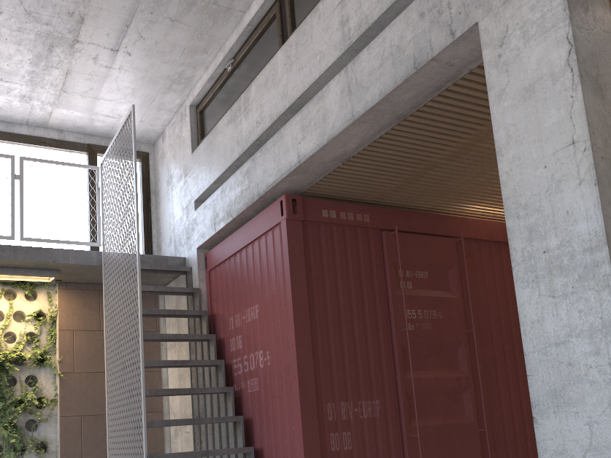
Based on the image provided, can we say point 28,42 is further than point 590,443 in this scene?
Yes

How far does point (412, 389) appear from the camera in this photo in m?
5.75

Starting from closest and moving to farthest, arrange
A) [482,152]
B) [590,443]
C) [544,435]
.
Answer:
[590,443] < [544,435] < [482,152]

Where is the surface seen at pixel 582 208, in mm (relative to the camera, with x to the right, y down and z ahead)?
(1248, -87, 2978)

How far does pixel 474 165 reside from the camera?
566cm

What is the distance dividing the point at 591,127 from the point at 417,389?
3.36m

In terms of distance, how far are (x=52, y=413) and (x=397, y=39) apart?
219 inches

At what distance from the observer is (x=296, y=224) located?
5683mm

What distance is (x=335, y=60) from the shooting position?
497 centimetres

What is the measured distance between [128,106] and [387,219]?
3625mm

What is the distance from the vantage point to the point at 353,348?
5.61 meters

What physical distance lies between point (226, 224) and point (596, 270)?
13.8 ft

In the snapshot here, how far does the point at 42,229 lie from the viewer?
7772 millimetres

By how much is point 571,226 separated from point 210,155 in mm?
4668

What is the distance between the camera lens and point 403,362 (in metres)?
5.79

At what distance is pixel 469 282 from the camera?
6568mm

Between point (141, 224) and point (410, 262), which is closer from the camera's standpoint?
point (410, 262)

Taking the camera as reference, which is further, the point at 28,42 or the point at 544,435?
the point at 28,42

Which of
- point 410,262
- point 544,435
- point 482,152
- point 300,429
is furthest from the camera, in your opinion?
point 410,262

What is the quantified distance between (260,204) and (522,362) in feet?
10.4

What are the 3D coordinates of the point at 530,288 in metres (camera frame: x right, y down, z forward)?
(1.10, 0.29, 3.17)

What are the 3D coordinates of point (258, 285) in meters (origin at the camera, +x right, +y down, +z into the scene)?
(-0.44, 0.53, 6.03)

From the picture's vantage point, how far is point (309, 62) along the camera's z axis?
5.32 meters
